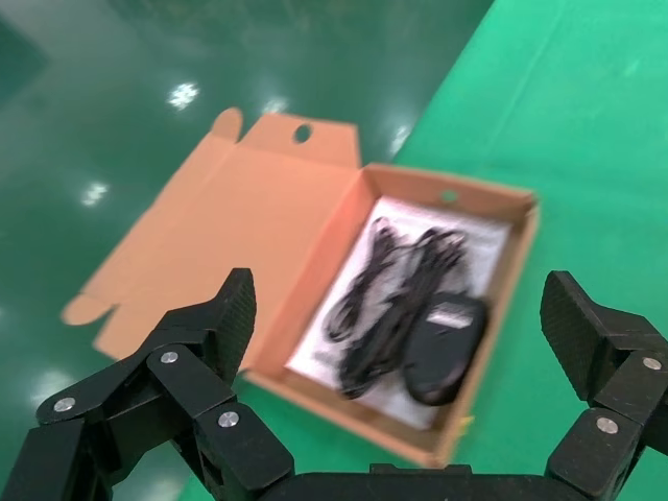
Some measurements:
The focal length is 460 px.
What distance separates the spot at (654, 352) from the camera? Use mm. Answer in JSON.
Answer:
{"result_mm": 101}
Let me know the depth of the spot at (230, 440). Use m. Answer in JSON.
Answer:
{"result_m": 0.082}
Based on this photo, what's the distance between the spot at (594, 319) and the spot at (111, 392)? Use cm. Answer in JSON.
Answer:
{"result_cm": 11.9}
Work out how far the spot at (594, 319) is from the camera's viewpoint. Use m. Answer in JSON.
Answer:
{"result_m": 0.117}
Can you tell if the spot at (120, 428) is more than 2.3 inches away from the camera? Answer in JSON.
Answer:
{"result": true}
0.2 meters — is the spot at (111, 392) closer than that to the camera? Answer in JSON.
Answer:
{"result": true}
